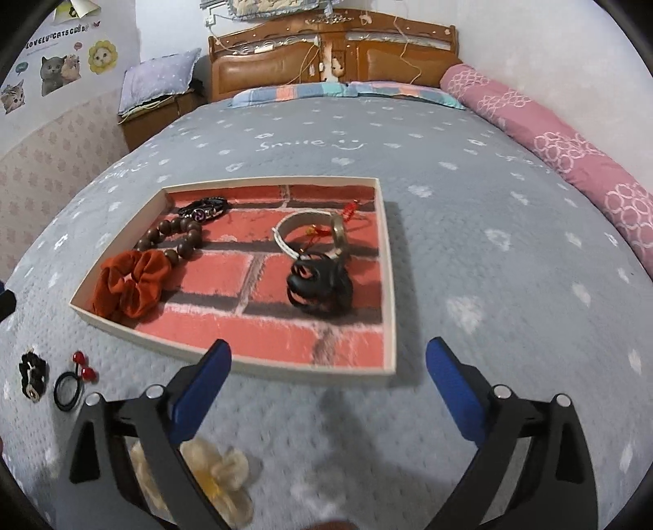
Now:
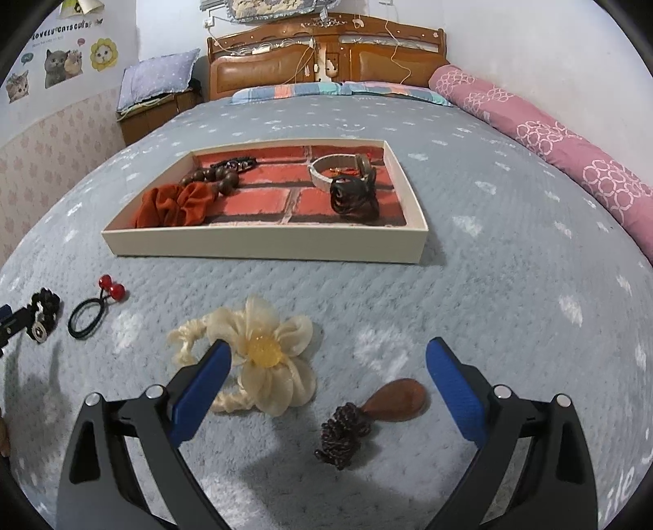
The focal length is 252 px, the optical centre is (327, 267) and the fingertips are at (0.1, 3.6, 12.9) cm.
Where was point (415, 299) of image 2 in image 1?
[370, 436]
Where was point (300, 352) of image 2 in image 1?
[236, 488]
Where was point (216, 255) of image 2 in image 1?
[168, 352]
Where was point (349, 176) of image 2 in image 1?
[314, 257]
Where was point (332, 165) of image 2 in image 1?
[306, 221]
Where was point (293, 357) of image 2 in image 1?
[230, 490]
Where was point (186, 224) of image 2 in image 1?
[140, 310]
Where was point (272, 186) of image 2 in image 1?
[236, 248]
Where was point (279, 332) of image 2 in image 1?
[216, 469]
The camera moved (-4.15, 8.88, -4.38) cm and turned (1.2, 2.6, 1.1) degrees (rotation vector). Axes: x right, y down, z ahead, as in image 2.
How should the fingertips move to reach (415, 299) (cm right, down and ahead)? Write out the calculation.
Match in image 1: (370, 436)
Lens distortion: too large to triangulate
Depth by eye ≈ 17.7 cm
Right of the camera ≈ 6.5 cm
Down from the camera ≈ 2.4 cm
Offset = (right, down, depth) − fingertips = (6.5, 2.4, 17.7) − (0.1, 3.6, 12.9) = (6.4, -1.2, 4.8) cm
If I closed now, would that point be between the fingertips? no
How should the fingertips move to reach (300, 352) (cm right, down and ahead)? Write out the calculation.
Match in image 1: (236, 488)
Lens distortion: too large to triangulate
Depth by eye ≈ 14.1 cm
Right of the camera ≈ -1.6 cm
Down from the camera ≈ 5.0 cm
Offset = (right, down, depth) − fingertips = (-1.6, 5.0, 14.1) − (0.1, 3.6, 12.9) = (-1.7, 1.4, 1.2) cm
If I closed now, would that point be between the fingertips? maybe
